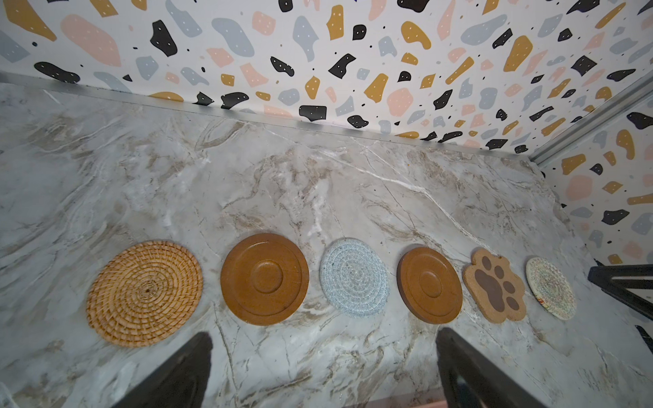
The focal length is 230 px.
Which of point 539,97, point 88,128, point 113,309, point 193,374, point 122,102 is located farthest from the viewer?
point 539,97

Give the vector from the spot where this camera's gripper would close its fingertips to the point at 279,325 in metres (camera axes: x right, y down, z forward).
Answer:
(-0.052, 0.075, 0.187)

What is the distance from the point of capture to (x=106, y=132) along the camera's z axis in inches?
12.85

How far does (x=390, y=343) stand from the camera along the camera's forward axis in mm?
308

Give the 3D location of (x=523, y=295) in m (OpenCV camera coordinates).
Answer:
(0.358, 0.134, 0.408)

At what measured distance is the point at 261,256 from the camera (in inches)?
11.92

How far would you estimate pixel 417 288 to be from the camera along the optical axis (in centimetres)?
34.6

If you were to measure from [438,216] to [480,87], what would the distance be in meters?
0.26

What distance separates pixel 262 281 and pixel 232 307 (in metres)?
0.04

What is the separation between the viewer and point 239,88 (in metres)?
0.40

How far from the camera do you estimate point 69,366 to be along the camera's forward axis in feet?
0.71

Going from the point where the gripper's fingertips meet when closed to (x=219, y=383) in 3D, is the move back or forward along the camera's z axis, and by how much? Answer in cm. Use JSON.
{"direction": "forward", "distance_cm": 14.7}

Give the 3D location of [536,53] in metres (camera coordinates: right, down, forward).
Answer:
(0.386, -0.273, 0.414)

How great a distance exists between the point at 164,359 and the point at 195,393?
211 mm

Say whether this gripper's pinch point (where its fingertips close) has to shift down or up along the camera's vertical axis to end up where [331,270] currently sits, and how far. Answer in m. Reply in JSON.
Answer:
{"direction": "down", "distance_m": 0.022}

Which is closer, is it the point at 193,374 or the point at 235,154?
the point at 193,374

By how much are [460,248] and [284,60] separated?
429 millimetres

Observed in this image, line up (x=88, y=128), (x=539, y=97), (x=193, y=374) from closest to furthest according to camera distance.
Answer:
(x=193, y=374)
(x=88, y=128)
(x=539, y=97)

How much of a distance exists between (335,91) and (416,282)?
34.4cm

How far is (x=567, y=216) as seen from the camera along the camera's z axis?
21.78 inches

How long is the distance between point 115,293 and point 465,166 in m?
0.65

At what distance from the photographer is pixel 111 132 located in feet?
1.08

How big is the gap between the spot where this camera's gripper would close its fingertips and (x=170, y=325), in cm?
23.2

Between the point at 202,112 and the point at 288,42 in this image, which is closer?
the point at 288,42

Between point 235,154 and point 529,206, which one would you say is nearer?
point 235,154

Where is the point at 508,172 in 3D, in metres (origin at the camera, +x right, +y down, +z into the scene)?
(0.462, -0.098, 0.566)

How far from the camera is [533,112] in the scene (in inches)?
20.89
